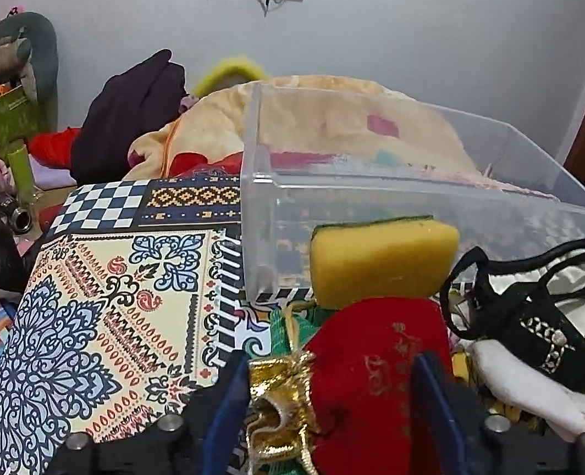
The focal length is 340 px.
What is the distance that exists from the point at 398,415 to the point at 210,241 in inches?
6.41

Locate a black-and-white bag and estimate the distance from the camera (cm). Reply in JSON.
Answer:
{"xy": [555, 335], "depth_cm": 11.3}

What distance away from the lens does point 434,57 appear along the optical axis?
1407mm

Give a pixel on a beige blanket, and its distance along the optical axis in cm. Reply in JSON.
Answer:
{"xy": [335, 110], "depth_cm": 27.0}

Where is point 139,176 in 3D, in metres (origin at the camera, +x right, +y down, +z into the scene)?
(-0.260, -0.107, 0.526)

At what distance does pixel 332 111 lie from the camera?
0.27 m

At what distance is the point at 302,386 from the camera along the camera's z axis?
0.10 metres

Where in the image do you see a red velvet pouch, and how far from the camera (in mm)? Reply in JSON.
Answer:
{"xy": [379, 390], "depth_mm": 96}

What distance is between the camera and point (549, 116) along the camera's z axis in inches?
63.33

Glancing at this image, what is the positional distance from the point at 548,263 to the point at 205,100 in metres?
0.80

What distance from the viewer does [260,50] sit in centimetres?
134.4

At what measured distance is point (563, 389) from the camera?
10.6cm

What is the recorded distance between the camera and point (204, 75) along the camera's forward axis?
1.38 meters

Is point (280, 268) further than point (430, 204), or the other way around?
point (280, 268)

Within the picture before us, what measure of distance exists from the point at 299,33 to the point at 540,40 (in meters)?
1.37

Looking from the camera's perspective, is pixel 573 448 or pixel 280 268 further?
pixel 280 268

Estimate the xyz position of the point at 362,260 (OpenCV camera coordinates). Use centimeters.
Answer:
(2.8, 0.9, 13.4)

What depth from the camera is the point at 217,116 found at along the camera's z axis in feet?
2.35

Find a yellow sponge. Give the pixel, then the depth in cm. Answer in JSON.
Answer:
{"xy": [385, 261], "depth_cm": 13.5}

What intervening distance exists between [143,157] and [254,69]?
0.99m

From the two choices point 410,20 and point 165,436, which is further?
point 410,20

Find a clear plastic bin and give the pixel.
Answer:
(280,225)
